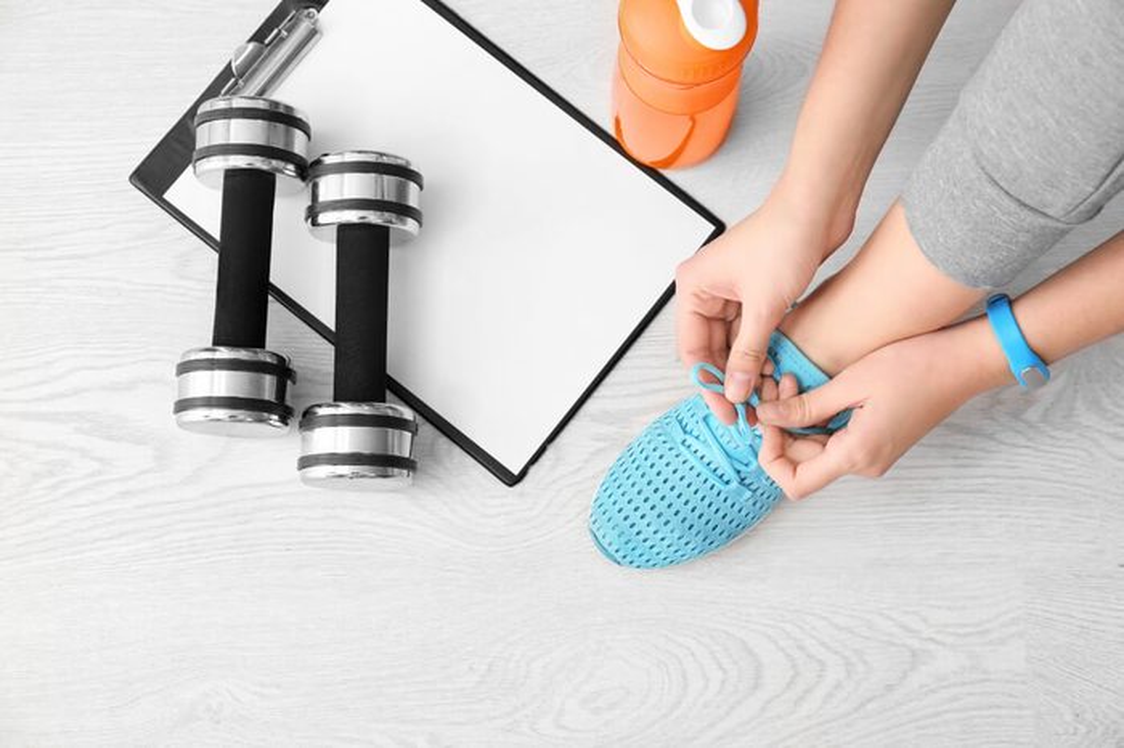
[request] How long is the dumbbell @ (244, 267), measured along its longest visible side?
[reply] 0.208 m
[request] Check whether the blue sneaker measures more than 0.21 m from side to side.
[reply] no
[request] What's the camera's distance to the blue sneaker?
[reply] 0.939 m
